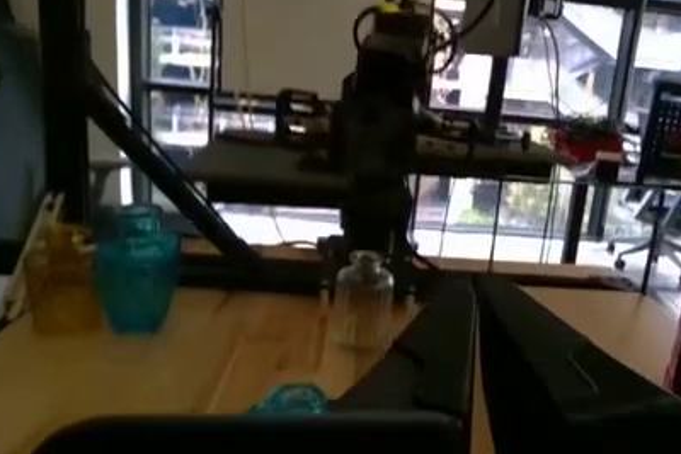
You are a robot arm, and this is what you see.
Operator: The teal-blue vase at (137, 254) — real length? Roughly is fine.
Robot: Somewhere around 13 cm.
